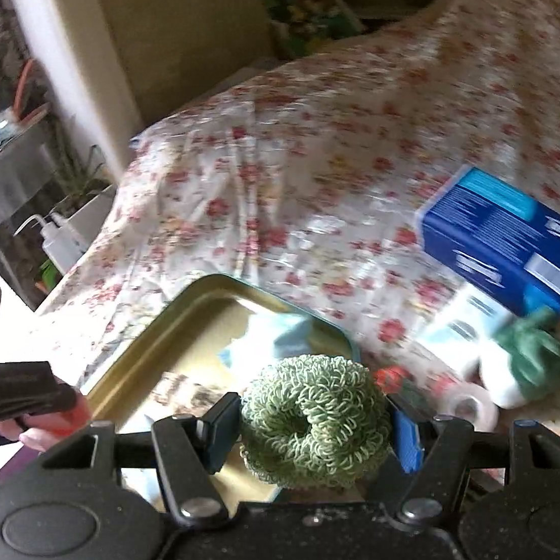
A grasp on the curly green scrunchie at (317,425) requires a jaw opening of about 4.8cm.
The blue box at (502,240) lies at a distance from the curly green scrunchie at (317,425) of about 25.6cm.
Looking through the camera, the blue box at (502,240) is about 28.9cm away.
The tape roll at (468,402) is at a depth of 27.6cm.
